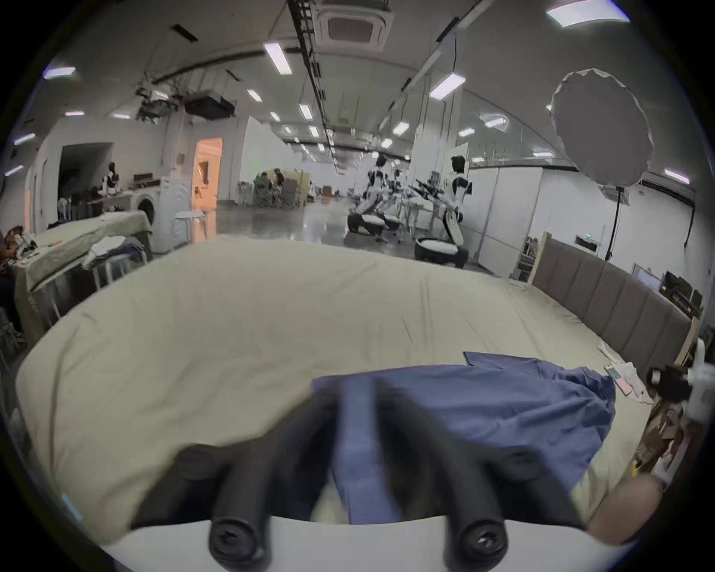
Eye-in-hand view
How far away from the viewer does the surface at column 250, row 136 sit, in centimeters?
around 532.3 cm
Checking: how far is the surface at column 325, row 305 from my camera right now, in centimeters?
around 49.0 cm
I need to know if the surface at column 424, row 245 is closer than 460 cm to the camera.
yes
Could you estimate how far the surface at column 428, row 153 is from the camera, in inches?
around 205.5 in
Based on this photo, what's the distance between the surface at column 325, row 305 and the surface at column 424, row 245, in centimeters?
around 241.8 cm
